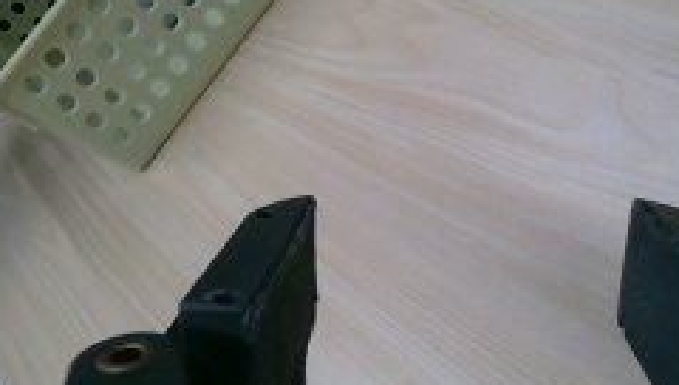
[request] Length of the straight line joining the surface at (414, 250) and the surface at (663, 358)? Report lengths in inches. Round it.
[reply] 5 in.
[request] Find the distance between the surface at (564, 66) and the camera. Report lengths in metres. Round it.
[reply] 0.21 m.
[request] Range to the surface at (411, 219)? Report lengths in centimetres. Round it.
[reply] 22 cm.
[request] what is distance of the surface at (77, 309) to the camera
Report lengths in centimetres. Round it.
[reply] 32 cm.
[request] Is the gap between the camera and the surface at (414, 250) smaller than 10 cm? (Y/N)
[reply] N.
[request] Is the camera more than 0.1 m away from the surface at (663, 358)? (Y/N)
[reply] N.
